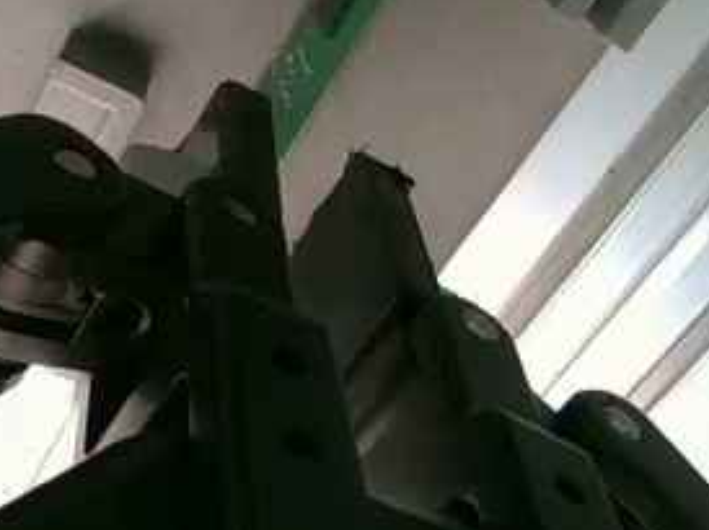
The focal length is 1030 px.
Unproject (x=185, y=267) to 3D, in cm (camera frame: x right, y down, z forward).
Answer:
(-1.8, 0.0, 10.8)

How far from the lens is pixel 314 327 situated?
101 mm

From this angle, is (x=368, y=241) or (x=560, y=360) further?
(x=560, y=360)

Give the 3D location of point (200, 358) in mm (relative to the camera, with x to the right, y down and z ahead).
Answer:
(-14, 8, 92)

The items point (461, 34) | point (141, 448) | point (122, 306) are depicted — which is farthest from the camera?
point (461, 34)

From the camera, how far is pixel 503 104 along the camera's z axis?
201 millimetres

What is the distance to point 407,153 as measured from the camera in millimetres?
204

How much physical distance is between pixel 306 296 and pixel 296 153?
0.188 feet

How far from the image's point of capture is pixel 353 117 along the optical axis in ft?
0.649

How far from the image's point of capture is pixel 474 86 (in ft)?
0.649

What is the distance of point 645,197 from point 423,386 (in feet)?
0.389

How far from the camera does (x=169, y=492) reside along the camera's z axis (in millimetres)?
82

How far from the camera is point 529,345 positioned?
240 mm

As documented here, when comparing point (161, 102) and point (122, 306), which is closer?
point (122, 306)

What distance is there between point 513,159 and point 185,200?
0.342 ft

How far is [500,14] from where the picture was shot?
190mm

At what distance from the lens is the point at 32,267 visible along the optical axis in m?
0.104

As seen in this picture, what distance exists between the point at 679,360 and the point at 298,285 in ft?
0.413

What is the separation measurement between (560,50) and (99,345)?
11.8cm

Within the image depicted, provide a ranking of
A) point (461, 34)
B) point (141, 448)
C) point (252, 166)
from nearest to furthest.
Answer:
point (141, 448), point (252, 166), point (461, 34)

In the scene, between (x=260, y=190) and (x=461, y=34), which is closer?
(x=260, y=190)

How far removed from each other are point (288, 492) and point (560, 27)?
137mm

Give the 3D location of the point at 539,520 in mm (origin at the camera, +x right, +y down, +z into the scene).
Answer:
(16, 22, 91)
